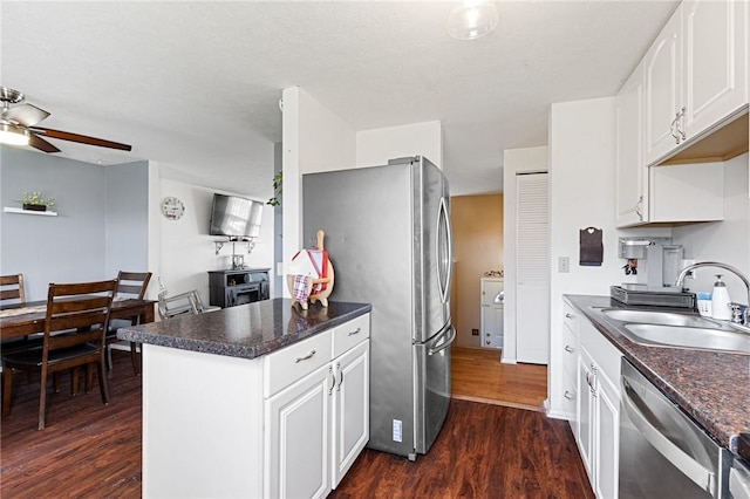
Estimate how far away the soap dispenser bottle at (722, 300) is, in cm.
154.6
